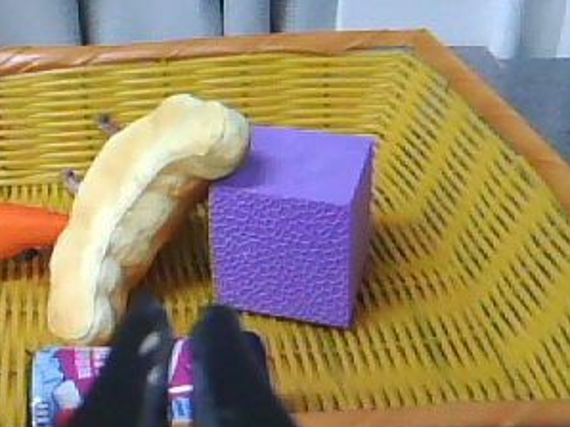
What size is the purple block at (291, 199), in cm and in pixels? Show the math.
Physical size ≈ 8.2 cm
Endpoints: (278, 315), (299, 129)
Size in the image = √((299 - 278)² + (315 - 129)²) = 187 px
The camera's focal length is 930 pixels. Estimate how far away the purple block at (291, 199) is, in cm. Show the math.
Distance from the camera = focal length × physical size / size in the image = 930 × 8.2 / 187 = 40.8 cm
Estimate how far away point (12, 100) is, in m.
0.498
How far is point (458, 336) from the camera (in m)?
0.386
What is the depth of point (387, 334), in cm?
39.0
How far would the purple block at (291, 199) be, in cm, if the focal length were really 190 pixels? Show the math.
Distance from the camera = focal length × physical size / size in the image = 190 × 8.2 / 187 = 8.3 cm
